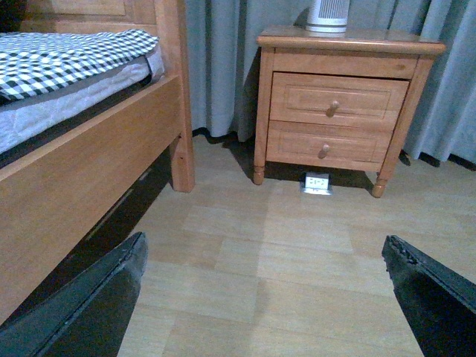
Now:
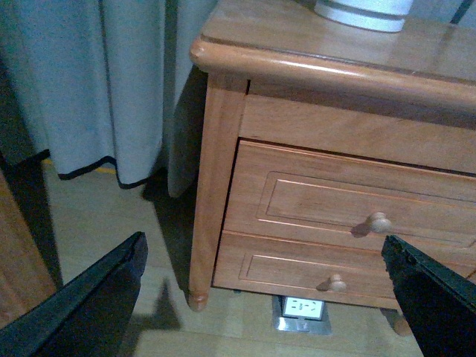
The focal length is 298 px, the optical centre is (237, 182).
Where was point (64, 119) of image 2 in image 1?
hidden
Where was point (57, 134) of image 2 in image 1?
hidden
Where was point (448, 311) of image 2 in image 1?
on the gripper
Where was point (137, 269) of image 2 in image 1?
on the gripper
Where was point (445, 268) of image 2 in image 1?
on the gripper
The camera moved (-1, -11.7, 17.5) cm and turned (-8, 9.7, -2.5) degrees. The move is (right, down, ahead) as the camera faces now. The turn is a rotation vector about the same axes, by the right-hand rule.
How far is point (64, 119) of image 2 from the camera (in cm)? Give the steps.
In image 1: hidden, so can't triangulate
Depth by eye ≈ 66.9 cm
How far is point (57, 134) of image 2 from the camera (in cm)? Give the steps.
In image 1: hidden, so can't triangulate
Depth by eye ≈ 67.9 cm
